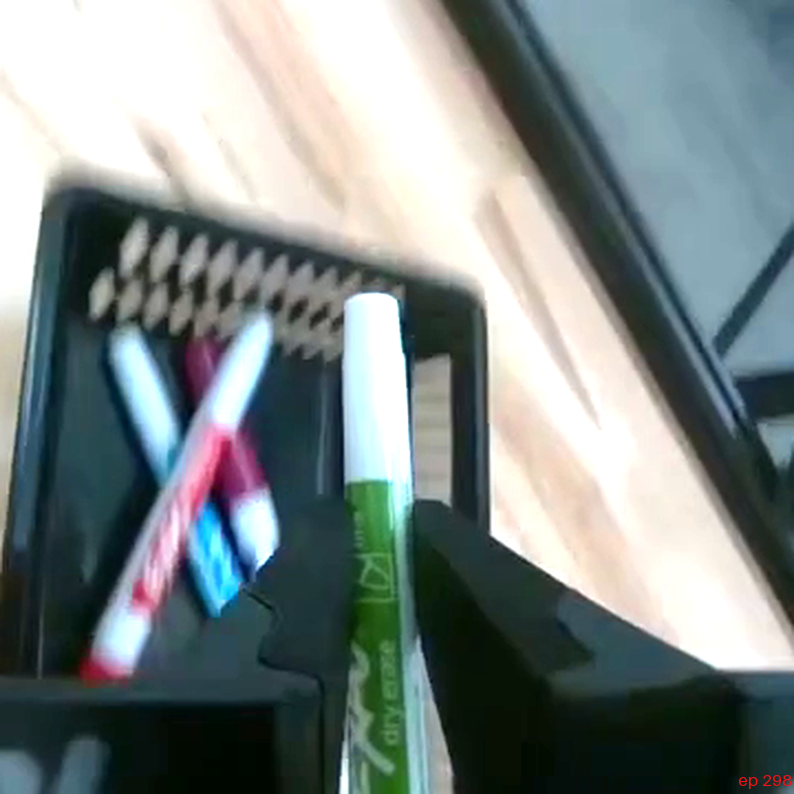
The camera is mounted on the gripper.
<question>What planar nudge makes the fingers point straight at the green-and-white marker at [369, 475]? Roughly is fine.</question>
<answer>0 centimetres left / 1 centimetre up</answer>
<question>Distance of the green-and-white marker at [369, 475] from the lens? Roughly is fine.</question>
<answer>Around 10 centimetres</answer>
